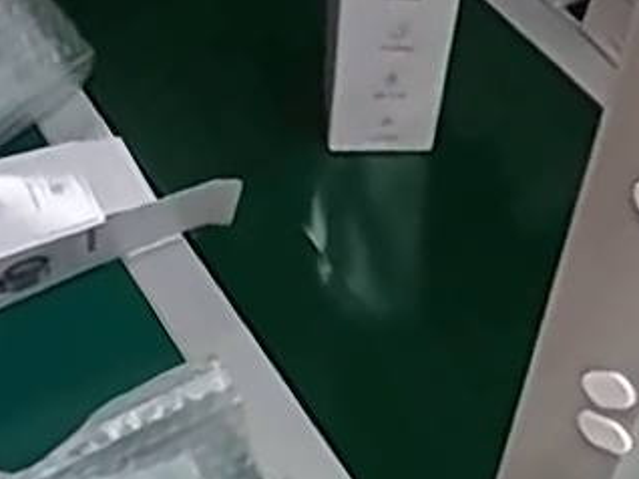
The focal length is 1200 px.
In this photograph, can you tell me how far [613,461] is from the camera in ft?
1.069

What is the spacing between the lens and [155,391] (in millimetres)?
575

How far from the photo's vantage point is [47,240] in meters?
0.660

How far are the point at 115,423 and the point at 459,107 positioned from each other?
0.333m

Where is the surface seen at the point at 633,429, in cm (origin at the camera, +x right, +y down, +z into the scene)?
(8.1, 4.9, 31.4)

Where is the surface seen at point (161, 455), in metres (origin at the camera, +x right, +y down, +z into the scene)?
(-0.076, 0.103, 0.574)

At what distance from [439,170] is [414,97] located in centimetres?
6.3

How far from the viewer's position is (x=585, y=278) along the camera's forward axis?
298 mm

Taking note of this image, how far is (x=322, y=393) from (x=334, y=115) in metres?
0.253

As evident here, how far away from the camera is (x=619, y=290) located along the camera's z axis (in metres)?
0.286

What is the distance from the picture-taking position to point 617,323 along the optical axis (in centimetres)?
29.4

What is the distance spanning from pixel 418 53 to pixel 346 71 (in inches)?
1.82

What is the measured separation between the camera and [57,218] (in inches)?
26.03

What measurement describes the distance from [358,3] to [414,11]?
3.5 centimetres

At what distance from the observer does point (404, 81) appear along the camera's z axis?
2.500 ft

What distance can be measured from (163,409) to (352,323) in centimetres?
36.5

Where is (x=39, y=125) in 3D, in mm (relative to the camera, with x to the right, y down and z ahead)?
(-191, -77, 807)

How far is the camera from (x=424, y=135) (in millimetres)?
795
